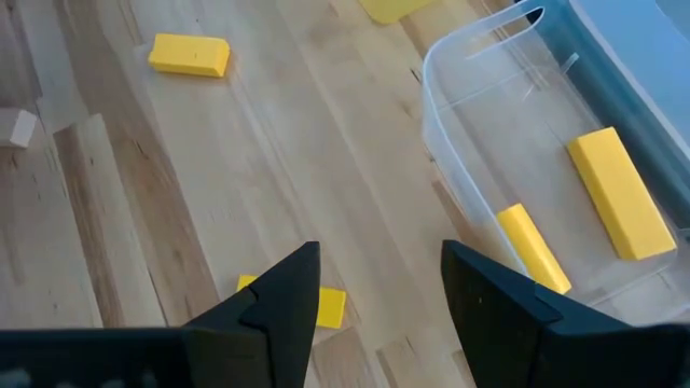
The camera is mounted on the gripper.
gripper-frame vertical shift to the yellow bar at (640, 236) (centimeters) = down 5.0
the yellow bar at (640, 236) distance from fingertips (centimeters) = 21.7
